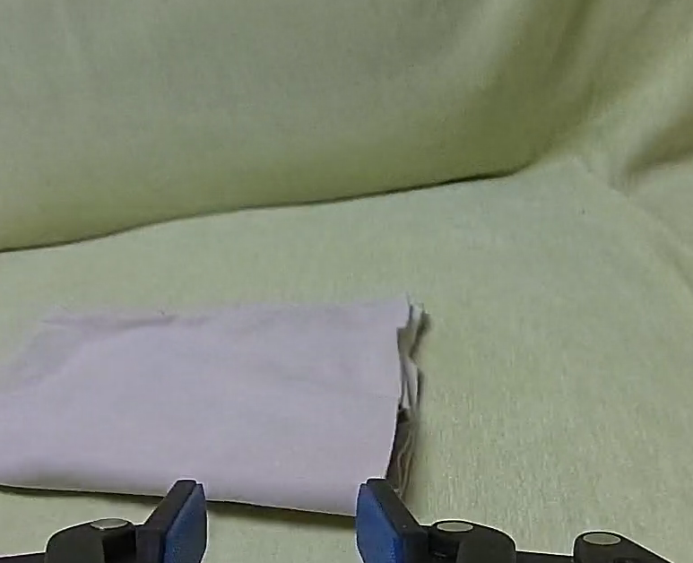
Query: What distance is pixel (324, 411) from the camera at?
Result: 31.0 cm
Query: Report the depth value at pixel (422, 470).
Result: 29.3 cm
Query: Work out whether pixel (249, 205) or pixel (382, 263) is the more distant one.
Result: Pixel (249, 205)
